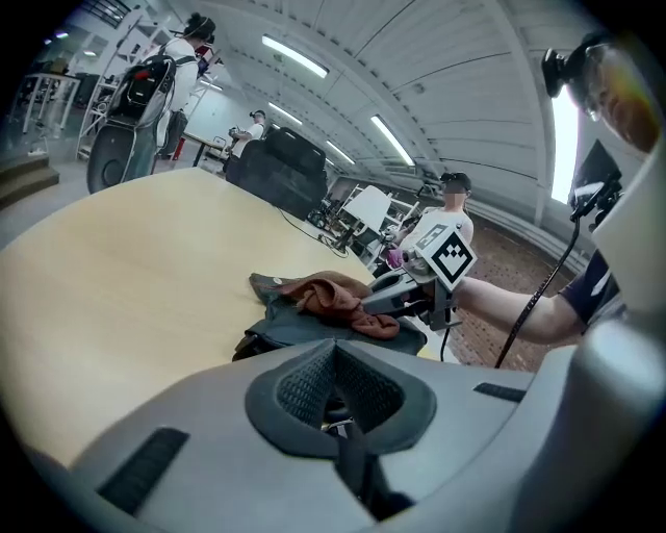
(1) Report the depth value at the surface at x=314, y=354. In mm, please.
Solution: Relative to the camera, the surface at x=314, y=354 sits at a depth of 86 mm.
(2) Depth comparison between the surface at x=212, y=305 and the surface at x=204, y=326: which is farther?
Solution: In this photo, of the surface at x=212, y=305 and the surface at x=204, y=326, the more distant one is the surface at x=212, y=305.
(3) Which one's further back, the surface at x=410, y=174 or the surface at x=361, y=199?
Solution: Comparing the surface at x=361, y=199 and the surface at x=410, y=174, the more distant object is the surface at x=410, y=174.
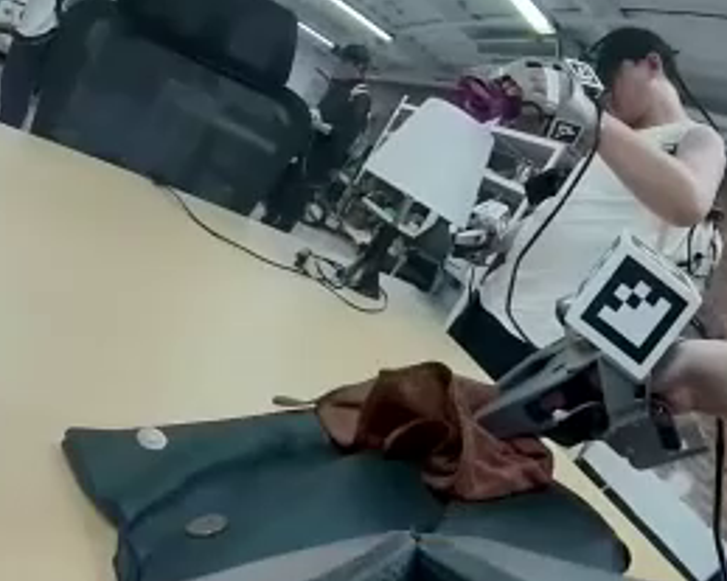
(4) Report the depth value at the surface at x=680, y=506. In mm, please.
Solution: Relative to the camera, the surface at x=680, y=506 sits at a depth of 1865 mm.
(5) Depth comparison between the surface at x=282, y=158 and the surface at x=189, y=543: which is farther?
Solution: In this photo, of the surface at x=282, y=158 and the surface at x=189, y=543, the more distant one is the surface at x=282, y=158.
(6) Which one's further back, the surface at x=371, y=324 or the surface at x=296, y=124?
Solution: Comparing the surface at x=296, y=124 and the surface at x=371, y=324, the more distant object is the surface at x=296, y=124.
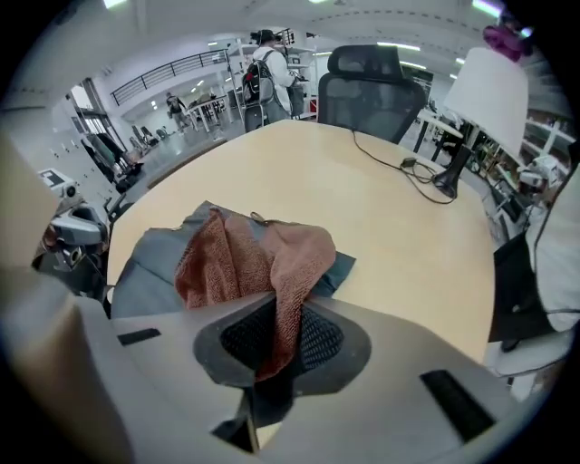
(7) Report the depth value at the surface at x=282, y=203. In mm, please.
Solution: Relative to the camera, the surface at x=282, y=203 sits at a depth of 254 mm.
(8) Depth comparison between the surface at x=327, y=322 and the surface at x=276, y=111: which is farther?
Solution: In this photo, of the surface at x=327, y=322 and the surface at x=276, y=111, the more distant one is the surface at x=276, y=111.
(9) Which one's further back, the surface at x=345, y=293 or the surface at x=190, y=147?
Solution: Comparing the surface at x=190, y=147 and the surface at x=345, y=293, the more distant object is the surface at x=190, y=147.
